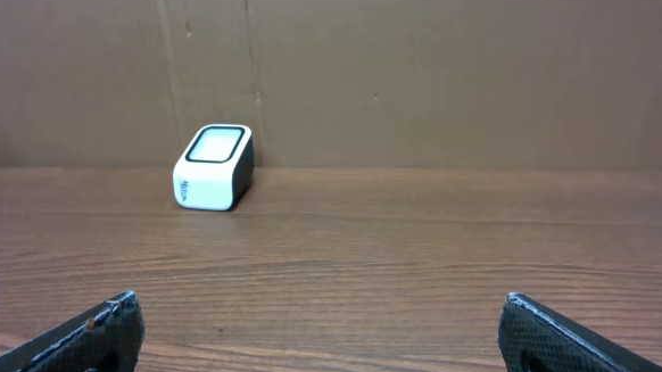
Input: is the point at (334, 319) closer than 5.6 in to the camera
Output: no
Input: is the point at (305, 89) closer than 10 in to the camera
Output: no
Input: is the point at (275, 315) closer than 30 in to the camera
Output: yes
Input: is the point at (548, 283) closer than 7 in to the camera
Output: no
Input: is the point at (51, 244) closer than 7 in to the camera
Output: no
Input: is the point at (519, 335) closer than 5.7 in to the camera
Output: yes
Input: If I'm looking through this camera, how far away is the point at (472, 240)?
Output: 17.3 in
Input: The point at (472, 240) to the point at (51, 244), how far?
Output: 20.3 in
